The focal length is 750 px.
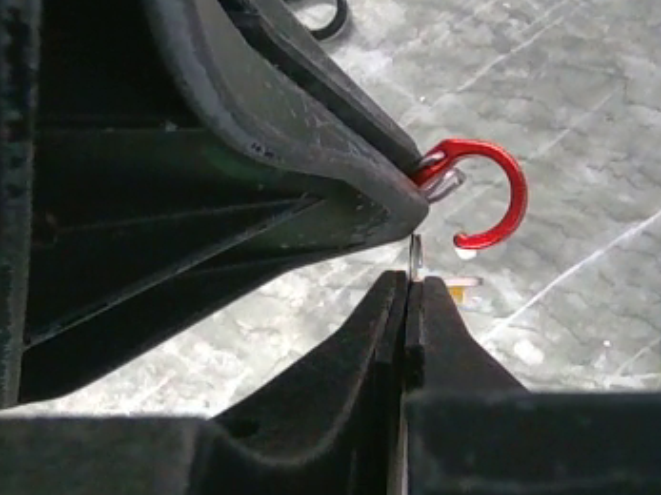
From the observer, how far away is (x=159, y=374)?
0.870 ft

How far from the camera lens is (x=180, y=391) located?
263mm

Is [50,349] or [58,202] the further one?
[50,349]

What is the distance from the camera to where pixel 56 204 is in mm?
95

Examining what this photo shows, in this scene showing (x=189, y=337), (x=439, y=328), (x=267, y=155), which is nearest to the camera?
(x=267, y=155)

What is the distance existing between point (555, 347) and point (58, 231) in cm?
17.9

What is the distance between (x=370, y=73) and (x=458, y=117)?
3.5cm

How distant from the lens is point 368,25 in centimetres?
26.4

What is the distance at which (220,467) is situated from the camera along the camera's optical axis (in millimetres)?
40

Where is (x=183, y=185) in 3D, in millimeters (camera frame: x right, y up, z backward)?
(-19, 8, -105)

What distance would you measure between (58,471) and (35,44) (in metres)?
0.030

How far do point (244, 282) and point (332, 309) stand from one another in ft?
0.397

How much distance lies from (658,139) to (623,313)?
0.196 feet

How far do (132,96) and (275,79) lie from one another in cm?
2.7

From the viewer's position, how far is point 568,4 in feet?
0.819

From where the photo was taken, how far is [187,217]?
0.363 ft

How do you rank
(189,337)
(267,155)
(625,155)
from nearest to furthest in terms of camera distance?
(267,155) → (625,155) → (189,337)

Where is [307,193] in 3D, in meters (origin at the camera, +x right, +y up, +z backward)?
(-0.003, 0.009, -0.119)

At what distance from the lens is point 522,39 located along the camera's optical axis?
0.252 metres

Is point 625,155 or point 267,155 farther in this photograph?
point 625,155

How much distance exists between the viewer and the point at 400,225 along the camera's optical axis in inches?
5.83

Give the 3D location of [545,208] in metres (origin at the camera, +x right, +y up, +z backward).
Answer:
(0.072, 0.013, -0.244)
